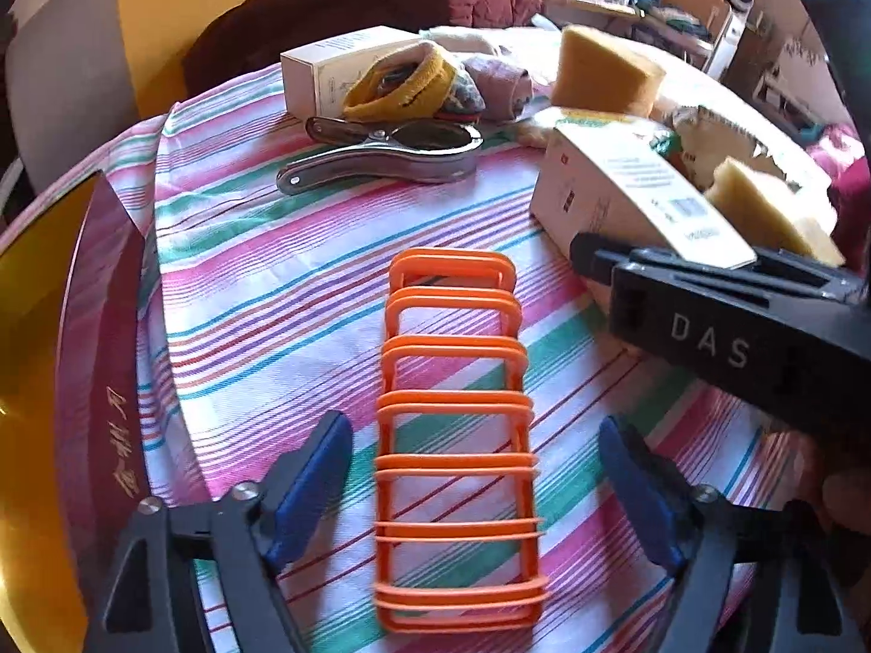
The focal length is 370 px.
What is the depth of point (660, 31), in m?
1.134
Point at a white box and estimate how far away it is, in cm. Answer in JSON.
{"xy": [320, 73], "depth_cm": 18.6}
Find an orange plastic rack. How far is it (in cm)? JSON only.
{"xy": [491, 612], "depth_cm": 8.7}
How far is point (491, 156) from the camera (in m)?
0.219
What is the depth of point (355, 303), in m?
0.145
